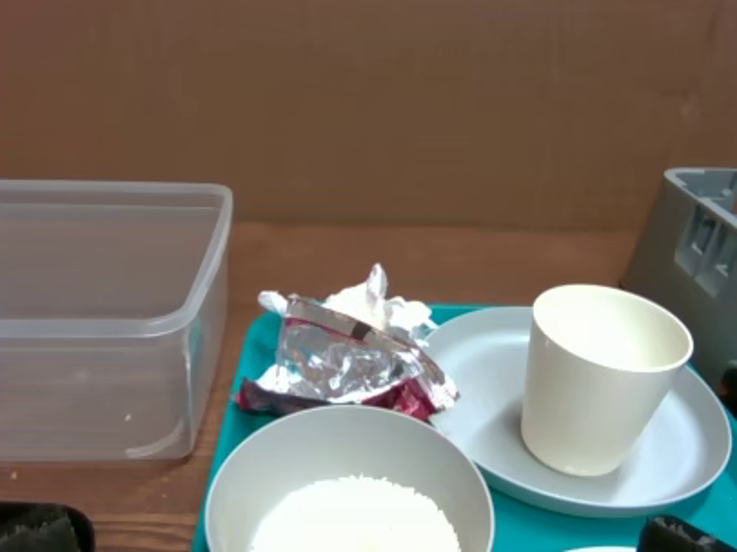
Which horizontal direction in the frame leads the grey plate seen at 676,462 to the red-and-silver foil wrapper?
left

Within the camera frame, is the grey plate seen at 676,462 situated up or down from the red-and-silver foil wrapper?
down

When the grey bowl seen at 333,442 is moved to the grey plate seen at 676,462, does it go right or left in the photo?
right

